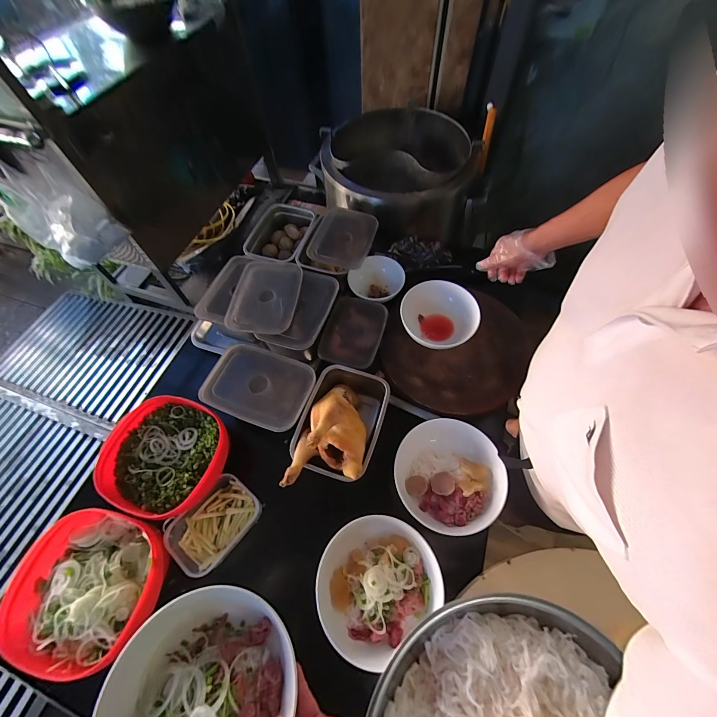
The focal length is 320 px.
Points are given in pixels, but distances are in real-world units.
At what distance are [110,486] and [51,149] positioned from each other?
0.998m

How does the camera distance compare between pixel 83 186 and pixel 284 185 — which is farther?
pixel 284 185

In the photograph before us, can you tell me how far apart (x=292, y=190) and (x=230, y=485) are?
190.1 cm

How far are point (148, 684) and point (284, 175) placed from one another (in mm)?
2209

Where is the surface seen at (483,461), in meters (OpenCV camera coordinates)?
(0.237, 0.195, 0.600)

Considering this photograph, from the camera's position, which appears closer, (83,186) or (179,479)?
(179,479)

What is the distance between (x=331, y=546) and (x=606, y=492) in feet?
1.439

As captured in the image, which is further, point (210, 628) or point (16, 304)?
point (16, 304)

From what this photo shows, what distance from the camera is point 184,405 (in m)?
0.651

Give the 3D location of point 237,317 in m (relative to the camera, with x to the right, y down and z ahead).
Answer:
(-0.265, -0.089, 0.692)

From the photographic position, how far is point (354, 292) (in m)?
0.835

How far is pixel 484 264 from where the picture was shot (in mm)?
702

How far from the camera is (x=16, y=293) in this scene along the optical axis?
5.925ft

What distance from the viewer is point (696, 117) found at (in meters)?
1.274

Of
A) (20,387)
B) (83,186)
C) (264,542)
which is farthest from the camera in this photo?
(20,387)

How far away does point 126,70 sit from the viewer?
1.236 metres

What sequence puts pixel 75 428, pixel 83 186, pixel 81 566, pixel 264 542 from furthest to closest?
pixel 75 428, pixel 83 186, pixel 264 542, pixel 81 566

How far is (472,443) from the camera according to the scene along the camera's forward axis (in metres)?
0.608

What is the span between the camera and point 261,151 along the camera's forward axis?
6.125 feet

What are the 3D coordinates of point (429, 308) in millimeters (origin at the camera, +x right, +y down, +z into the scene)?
(166, -116, 737)

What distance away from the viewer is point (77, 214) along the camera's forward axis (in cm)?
105.8

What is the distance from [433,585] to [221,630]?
0.314 metres

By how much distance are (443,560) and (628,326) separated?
67.5cm
